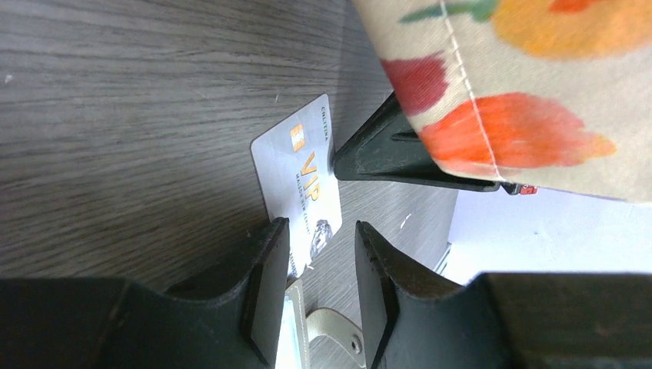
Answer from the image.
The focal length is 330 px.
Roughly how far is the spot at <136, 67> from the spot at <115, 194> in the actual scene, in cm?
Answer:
3.4 centimetres.
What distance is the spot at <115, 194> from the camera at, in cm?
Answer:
8.7 centimetres.
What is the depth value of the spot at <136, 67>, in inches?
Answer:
3.3 inches.
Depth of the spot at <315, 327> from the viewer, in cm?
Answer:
20.4 centimetres.
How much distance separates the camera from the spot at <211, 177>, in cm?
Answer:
11.3 centimetres.
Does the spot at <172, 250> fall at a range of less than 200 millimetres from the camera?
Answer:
Yes.
